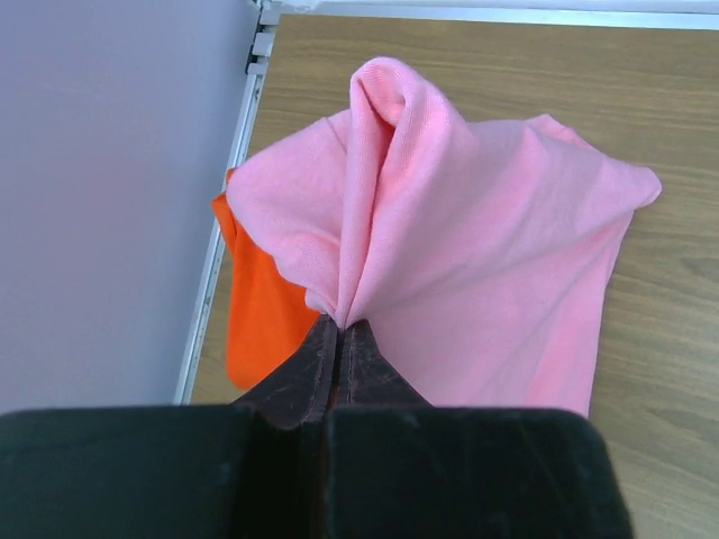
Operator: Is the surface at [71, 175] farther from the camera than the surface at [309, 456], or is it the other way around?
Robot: surface at [71, 175]
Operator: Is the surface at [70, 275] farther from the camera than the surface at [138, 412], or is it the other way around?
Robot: surface at [70, 275]
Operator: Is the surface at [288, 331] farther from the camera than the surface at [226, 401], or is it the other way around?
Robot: surface at [226, 401]
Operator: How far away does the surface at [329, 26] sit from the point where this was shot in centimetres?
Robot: 37.5
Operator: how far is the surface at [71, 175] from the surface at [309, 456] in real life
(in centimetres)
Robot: 36.6
